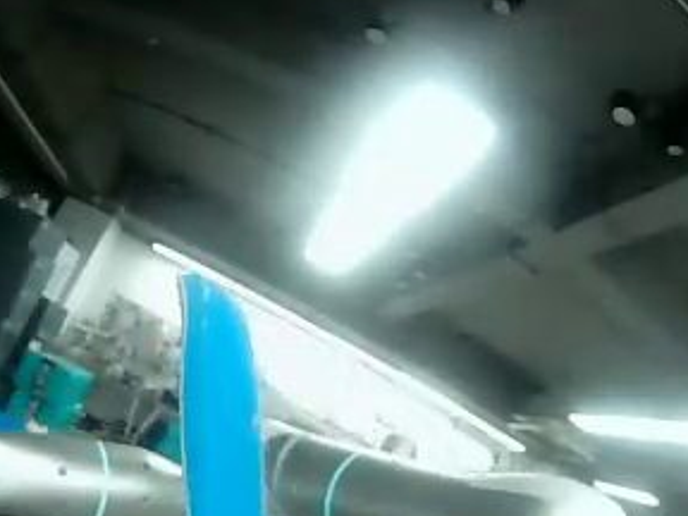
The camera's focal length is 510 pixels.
Input: Estimate the distance between the camera and pixel (407, 56). Report lengths in m.
Output: 2.70
Input: From where this photo was taken, how far away is pixel (457, 256), in m?
Output: 4.19
Input: Let me know the depth of pixel (247, 149). Report lengths in m.
Output: 4.34
Input: Check if pixel (201, 68) is closer to camera than pixel (619, 151).
Output: no
Input: Give me the range from the camera to pixel (297, 232). Report lengths in m.
Output: 5.35
Input: Estimate how far from the lens pixel (192, 261) is. Report lengths in m.
Output: 6.23
